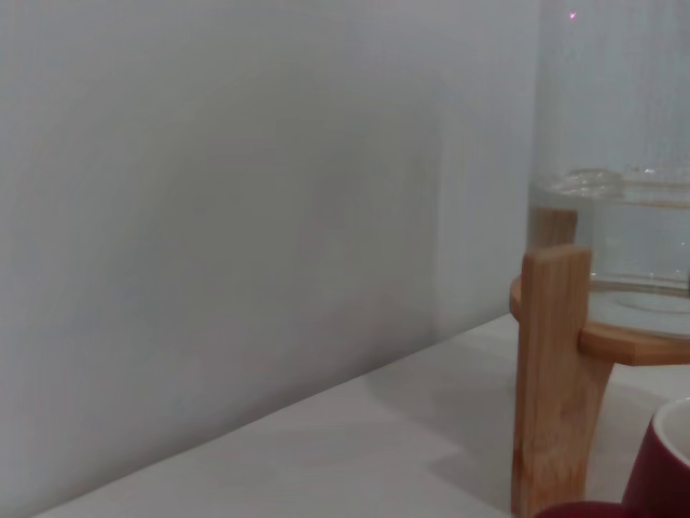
Which is the more faraway one, the surface at 364,464 or the wooden stand at 552,378?
surface at 364,464
For this photo, is the surface at 215,149 or the surface at 361,397 closer to the camera?
surface at 215,149
If I'm looking through this camera, how far away is the plain grey wall at 216,216? Give it in centimetres.
40.8
Quick one: the surface at 77,276 or the surface at 281,44, which is farther out from the camera?
surface at 281,44
Camera-to-surface at 94,118 range? Give it in centimetres.
34.7
Please estimate how far the wooden stand at 552,378 lies from the plain grey wall at 216,216. Give it in centimetres.
21.7
distance from camera to the surface at 53,21? Give it in centimetres.
32.4
